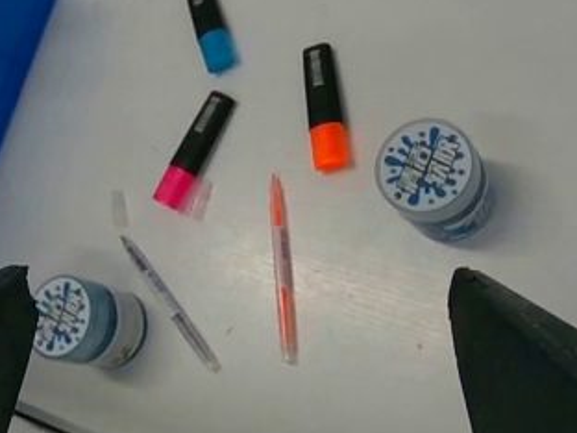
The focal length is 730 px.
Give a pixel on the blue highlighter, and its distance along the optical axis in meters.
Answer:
[209,24], 0.618 meters

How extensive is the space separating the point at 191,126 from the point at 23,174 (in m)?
0.194

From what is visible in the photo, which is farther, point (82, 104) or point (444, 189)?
point (82, 104)

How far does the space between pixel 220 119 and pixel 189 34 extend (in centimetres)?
10.0

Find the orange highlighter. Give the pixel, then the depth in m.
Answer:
(324, 106), 0.552 m

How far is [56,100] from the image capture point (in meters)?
0.690

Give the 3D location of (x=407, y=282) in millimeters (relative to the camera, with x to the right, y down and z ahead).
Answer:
(82, 45, 508)

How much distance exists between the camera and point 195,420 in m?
0.548

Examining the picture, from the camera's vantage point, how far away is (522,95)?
507mm

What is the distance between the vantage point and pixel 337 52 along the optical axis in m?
0.576

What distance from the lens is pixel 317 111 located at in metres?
0.553

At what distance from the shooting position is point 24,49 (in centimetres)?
70.6

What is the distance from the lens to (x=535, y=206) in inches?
19.12

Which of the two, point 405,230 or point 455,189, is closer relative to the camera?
point 455,189

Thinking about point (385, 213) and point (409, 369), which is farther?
point (385, 213)

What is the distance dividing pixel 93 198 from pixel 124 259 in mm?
70

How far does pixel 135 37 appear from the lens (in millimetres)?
668

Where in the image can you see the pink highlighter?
[191, 148]

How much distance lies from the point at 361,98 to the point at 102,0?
0.989 feet

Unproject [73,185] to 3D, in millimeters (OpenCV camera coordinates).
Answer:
(-196, -28, 654)
